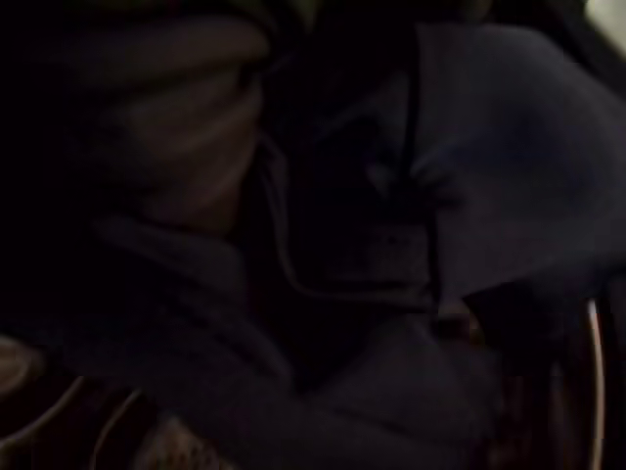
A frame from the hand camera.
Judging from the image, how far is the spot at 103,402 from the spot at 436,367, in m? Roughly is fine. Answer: 0.13 m
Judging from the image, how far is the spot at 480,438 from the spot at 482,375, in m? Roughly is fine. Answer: 0.02 m
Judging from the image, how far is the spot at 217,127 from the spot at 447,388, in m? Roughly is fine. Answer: 0.10 m
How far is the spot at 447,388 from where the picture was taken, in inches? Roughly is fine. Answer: 4 in
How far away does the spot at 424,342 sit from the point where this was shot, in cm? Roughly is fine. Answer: 9 cm
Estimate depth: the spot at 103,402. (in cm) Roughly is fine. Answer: 13 cm
